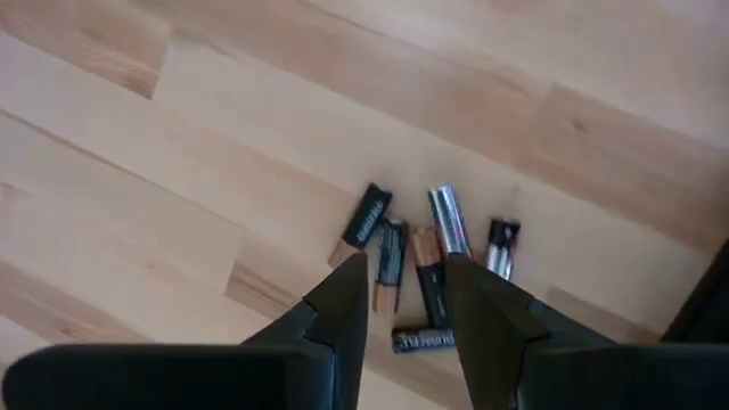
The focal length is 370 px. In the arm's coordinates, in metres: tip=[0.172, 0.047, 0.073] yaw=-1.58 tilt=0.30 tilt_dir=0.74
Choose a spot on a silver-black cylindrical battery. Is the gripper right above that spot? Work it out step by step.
Silver-black cylindrical battery: pixel (444, 199)
Going straight down, the gripper lands at: (422, 223)
Offset right in the image ≈ 0.011 m
Offset up in the image ≈ 0.013 m
Image right, in the arm's axes = (cos(yaw), sin(yaw)) = (cos(-1.58), sin(-1.58)) = (-0.009, -1.000)
Image up, in the arm's axes = (-sin(yaw), cos(yaw)) = (1.000, -0.009)
Move = offset right × image right + offset up × image up = 0.011 × (-0.009, -1.000) + 0.013 × (1.000, -0.009) = (0.013, -0.011) m
New position = tip + move = (0.172, 0.047) + (0.013, -0.011) = (0.185, 0.036) m
Distance to move = √(0.013² + (-0.011)²) = 0.017 m
Lined up (within 0.02 m)? 0.017 < 0.02, so yes
